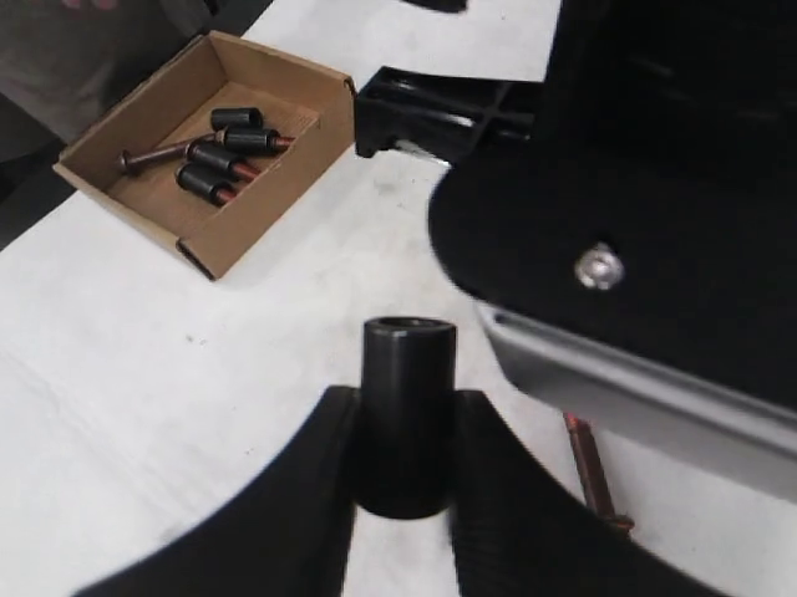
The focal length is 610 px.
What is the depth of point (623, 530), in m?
0.230
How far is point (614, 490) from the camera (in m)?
0.242
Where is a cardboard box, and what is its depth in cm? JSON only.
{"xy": [289, 172], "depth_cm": 37.3}
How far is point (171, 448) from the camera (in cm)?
30.8
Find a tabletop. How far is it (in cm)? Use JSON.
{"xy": [151, 374], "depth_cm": 33.9}
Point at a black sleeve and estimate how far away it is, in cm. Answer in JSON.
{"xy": [410, 374], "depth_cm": 10.8}
